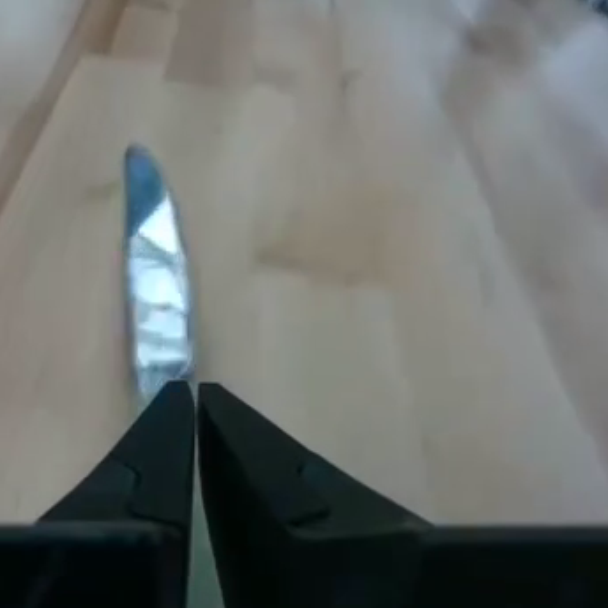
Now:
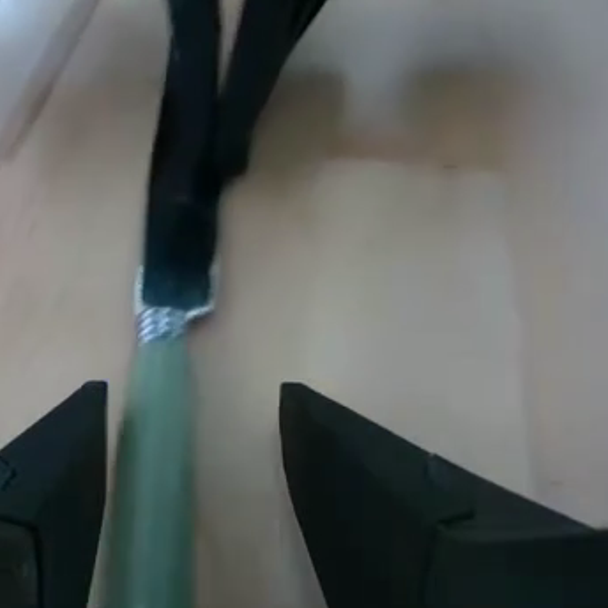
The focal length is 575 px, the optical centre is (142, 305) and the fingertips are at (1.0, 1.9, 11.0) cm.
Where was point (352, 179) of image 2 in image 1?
[274, 286]
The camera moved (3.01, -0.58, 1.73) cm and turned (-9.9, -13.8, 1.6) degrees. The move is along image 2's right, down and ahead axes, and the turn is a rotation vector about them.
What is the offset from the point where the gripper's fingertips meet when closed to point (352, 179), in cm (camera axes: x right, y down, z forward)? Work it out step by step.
Match in image 1: (274, 286)
Lens distortion: small
Corrected for the turn = (274, 286) rotated by (9.9, 13.8, -1.6) degrees = (435, 172)
Shift in x = 435 − 352 = 83 px
Pixels from centre = 435 − 142 = 293 px
Depth = (focal length × move right − pixels from centre × move ahead) ÷ shift = (575 × 3.01 − 293 × 1.73) ÷ 83 = (1730.75 − 506.89) ÷ 83 = 1223.86 ÷ 83 = 14.7 cm
Right of the camera = (x − centre x) × depth ÷ focal length = (352 − 142) × 14.7 ÷ 575 = 5.4 cm
Down from the camera = (y − centre y) × depth ÷ focal length = (179 − 305) × 14.7 ÷ 575 = -3.2 cm
From the fingertips = (right, down, depth) − fingertips = (5.4, -3.2, 14.7) − (1.0, 1.9, 11.0) = (4.4, -5.1, 3.7) cm
Between the fingers? no
